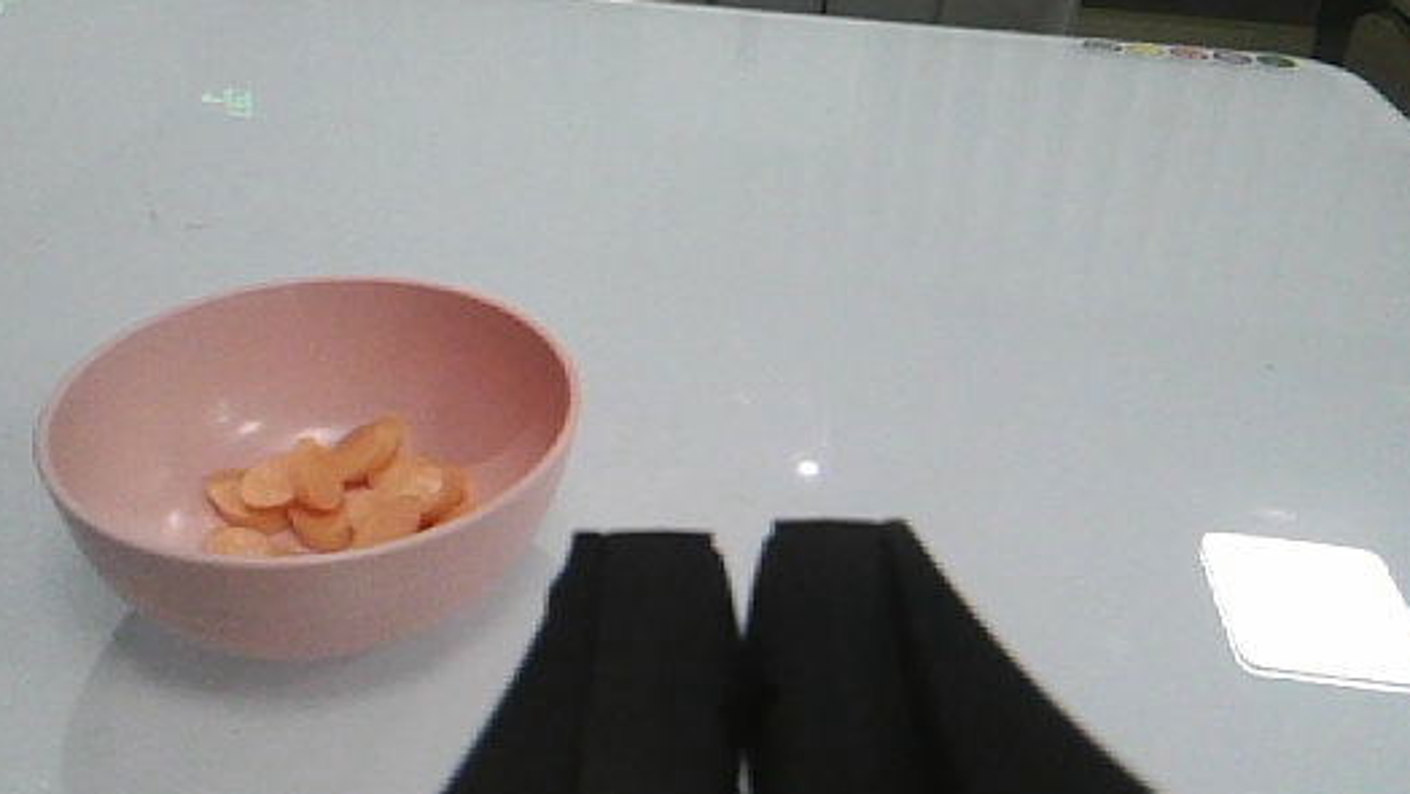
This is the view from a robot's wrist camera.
Determine the physical width of the pink round bowl at (125,539). Measure in centimeters. Answer: 13.0 centimeters.
Need to know the nearer one: the pink round bowl at (125,539) or the small orange-pink ham chunks at (332,488). Answer: The pink round bowl.
For the log: distance between the pink round bowl at (125,539) and the small orange-pink ham chunks at (332,488) in centimeters? Answer: 9.6 centimeters.
